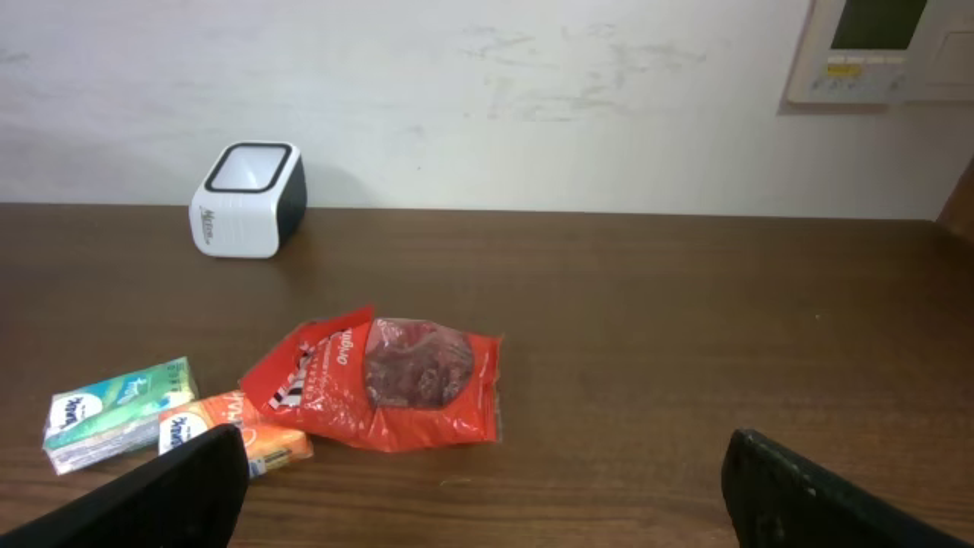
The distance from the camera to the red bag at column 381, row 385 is 30.7 centimetres.
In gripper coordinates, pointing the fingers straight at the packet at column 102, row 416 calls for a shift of 22.5 centimetres left and 12.6 centimetres down.
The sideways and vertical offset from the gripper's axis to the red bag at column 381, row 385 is 6.4 centimetres left and 12.0 centimetres down.
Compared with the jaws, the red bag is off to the left.
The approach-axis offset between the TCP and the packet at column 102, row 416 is 15.4 centimetres.
